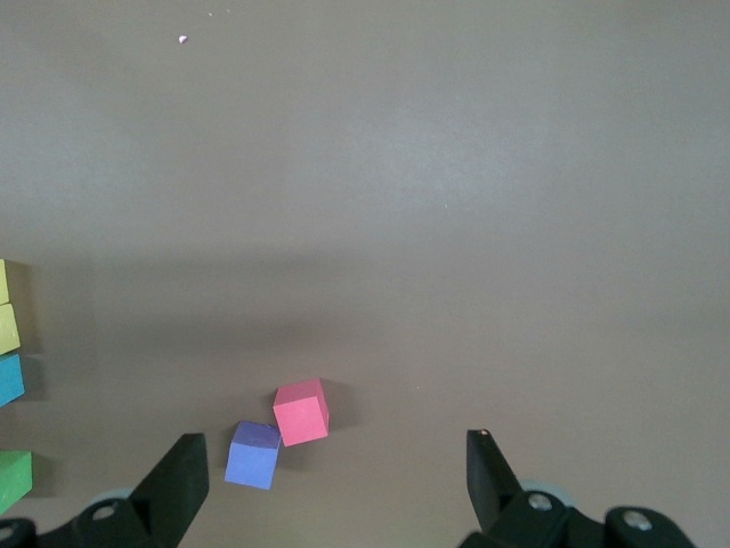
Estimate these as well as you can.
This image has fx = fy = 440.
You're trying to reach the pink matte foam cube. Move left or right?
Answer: left
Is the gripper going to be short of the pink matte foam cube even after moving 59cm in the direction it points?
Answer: No
